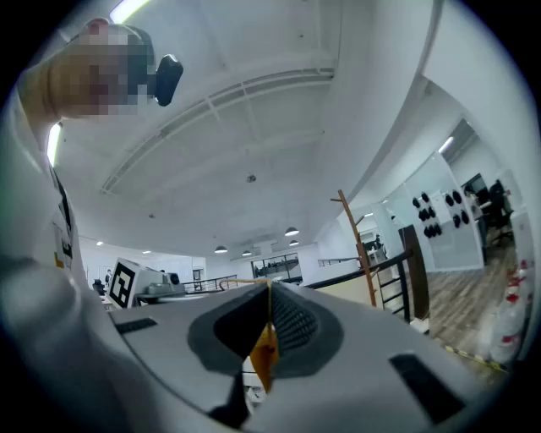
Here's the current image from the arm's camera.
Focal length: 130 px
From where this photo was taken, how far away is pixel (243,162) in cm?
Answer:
282
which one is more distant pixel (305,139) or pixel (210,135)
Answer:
pixel (305,139)
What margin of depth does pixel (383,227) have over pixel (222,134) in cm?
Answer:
107
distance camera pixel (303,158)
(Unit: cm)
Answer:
304
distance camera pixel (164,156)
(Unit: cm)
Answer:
216
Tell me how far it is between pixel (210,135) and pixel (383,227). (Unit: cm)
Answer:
512
